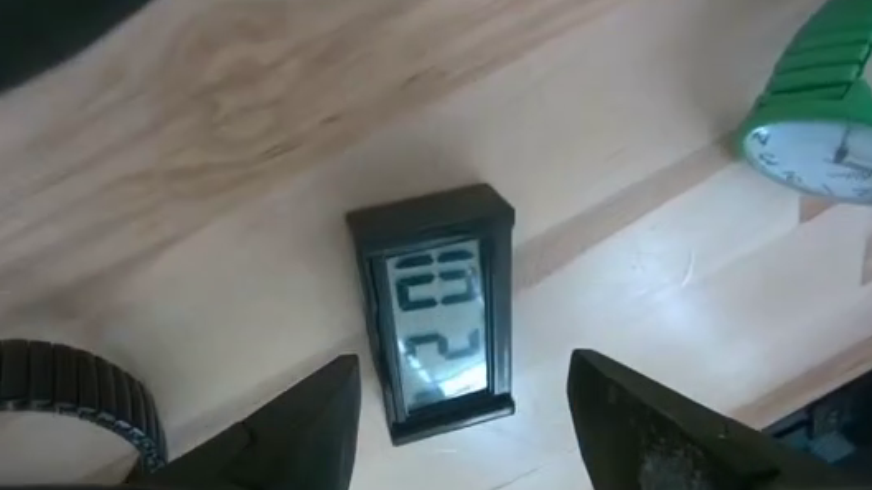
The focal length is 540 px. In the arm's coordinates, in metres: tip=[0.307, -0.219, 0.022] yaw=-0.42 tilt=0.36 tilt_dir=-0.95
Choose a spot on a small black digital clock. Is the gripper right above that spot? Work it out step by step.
Small black digital clock: at (436, 332)
Going straight down, the gripper lands at: (435, 317)
Error right in the image ≈ 0.000 m
Error up in the image ≈ -0.004 m
Image right, in the arm's axes = (cos(yaw), sin(yaw)) = (cos(-0.42), sin(-0.42)) = (0.913, -0.408)
Image up, in the arm's axes = (-sin(yaw), cos(yaw)) = (0.408, 0.913)
Move = error right * image right + error up * image up = 0.000 * (0.913, -0.408) + (-0.004) * (0.408, 0.913) = (-0.002, -0.004) m
Goal = tip + move = (0.307, -0.219) + (-0.002, -0.004) = (0.305, -0.223) m
Distance to move = sqrt((-0.002)^2 + (-0.004)^2) = 0.004 m
Lined up (within 0.02 m)? 0.004 < 0.02, so yes
